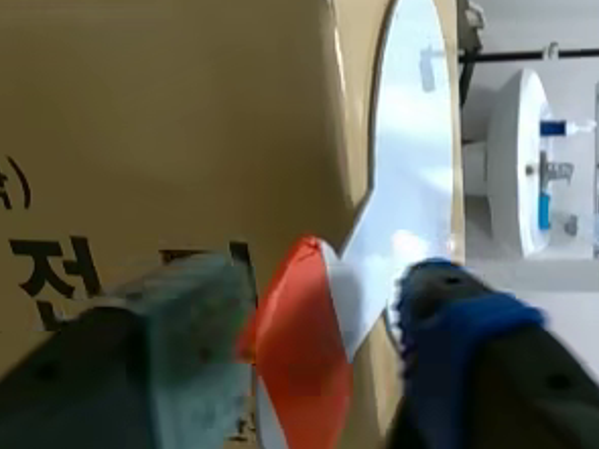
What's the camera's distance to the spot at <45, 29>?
115 millimeters
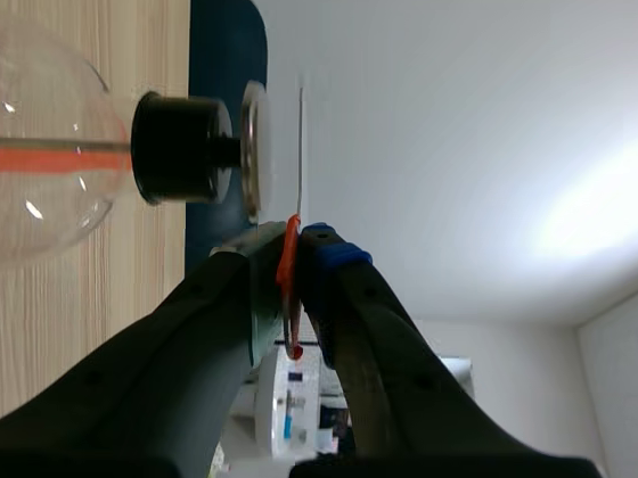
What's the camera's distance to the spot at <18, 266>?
263 millimeters
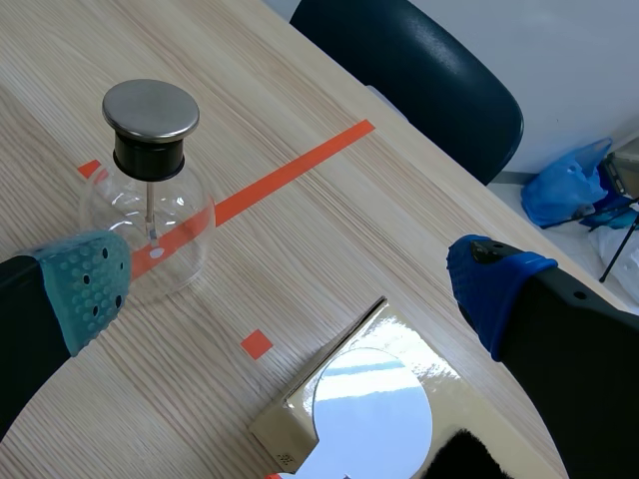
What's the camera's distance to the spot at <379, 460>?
196 millimeters
